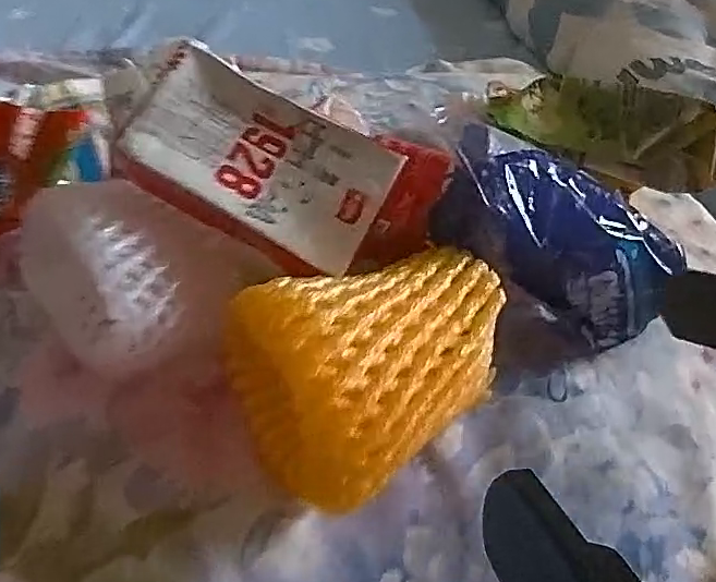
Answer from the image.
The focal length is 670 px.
[request] what is distance of the point at column 292, row 429 to the camera
[reply] 164 millimeters.
[request] the depth at the point at column 641, row 473?
[reply] 206 millimeters.
[request] depth of the point at column 334, row 474
[reply] 165 millimeters.
[request] What's the camera depth reading for the point at column 296, row 4?
[reply] 773 millimeters.
[request] I'd like to know how much farther the point at column 606, row 351 is than the point at column 184, row 223 from where the camera is.
[reply] 45 millimeters.
[request] What is the direct line distance between the point at column 606, row 351 and the point at column 292, row 429?
[reply] 141 millimeters.
[request] Let me know whether the point at column 295, row 183 is farther from the camera than 90 millimeters. (Y/N)
[reply] Y.
[request] Determine the distance from the point at column 295, row 183 to the point at column 296, row 4.
[reply] 651 millimeters.
